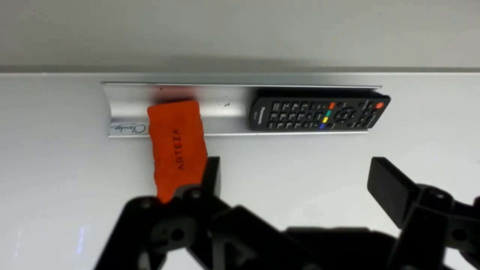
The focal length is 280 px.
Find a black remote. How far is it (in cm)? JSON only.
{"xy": [318, 112], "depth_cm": 31.4}
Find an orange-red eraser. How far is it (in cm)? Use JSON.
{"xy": [178, 142], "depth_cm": 26.0}
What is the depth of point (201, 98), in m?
0.305
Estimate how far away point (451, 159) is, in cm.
41.0
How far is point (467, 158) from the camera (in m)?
0.415
